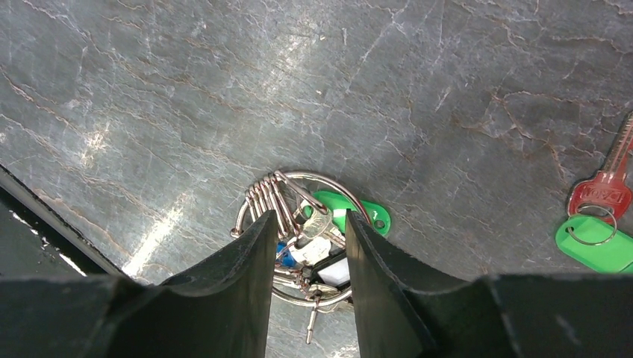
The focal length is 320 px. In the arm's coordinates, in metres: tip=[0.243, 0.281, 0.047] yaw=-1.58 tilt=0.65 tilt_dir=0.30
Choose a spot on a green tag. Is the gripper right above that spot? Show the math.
Green tag: at (607, 257)
Spot straight below the gripper: (324, 195)
Error right in the picture ≈ 0.141 m
Error up in the picture ≈ -0.022 m
Picture right, in the arm's axes = (cos(yaw), sin(yaw)) = (cos(-1.58), sin(-1.58)) = (-0.009, -1.000)
Picture up, in the arm's axes = (-sin(yaw), cos(yaw)) = (1.000, -0.009)
Move = error right × picture right + error up × picture up = 0.141 × (-0.009, -1.000) + (-0.022) × (1.000, -0.009) = (-0.023, -0.141) m
Goal = tip + move = (0.243, 0.281) + (-0.023, -0.141) = (0.220, 0.140) m
Length of the move = √((-0.023)² + (-0.141)²) = 0.143 m
Lined up (within 0.02 m)? 0.143 ≥ 0.02, so no
